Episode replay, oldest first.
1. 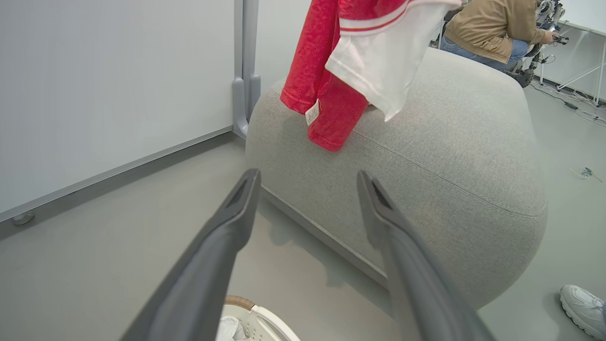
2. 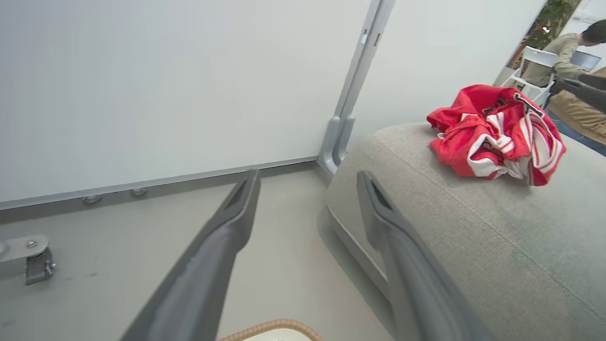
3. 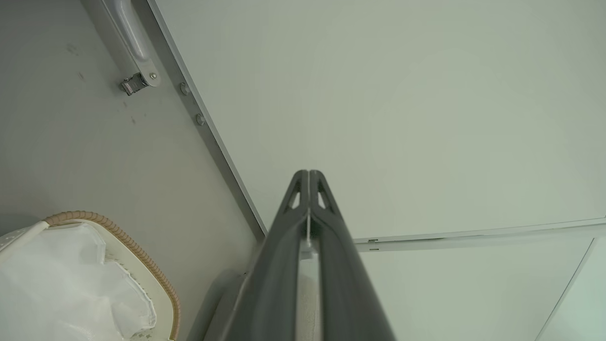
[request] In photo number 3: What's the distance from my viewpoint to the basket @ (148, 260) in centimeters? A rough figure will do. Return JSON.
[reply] {"result_cm": 38}
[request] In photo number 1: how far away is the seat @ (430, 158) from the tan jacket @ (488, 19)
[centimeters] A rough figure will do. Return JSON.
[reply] {"result_cm": 221}
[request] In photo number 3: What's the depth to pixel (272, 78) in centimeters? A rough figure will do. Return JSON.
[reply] {"result_cm": 61}
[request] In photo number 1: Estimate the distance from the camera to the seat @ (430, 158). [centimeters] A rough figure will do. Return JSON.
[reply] {"result_cm": 36}
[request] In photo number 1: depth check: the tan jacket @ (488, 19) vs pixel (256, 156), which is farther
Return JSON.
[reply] {"result": "tan jacket @ (488, 19)"}
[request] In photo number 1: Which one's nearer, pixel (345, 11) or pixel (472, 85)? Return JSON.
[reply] {"result": "pixel (345, 11)"}
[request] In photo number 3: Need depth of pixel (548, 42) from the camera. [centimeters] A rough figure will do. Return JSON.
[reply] {"result_cm": 46}
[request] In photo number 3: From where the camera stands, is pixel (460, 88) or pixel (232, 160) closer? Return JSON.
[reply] {"result": "pixel (460, 88)"}
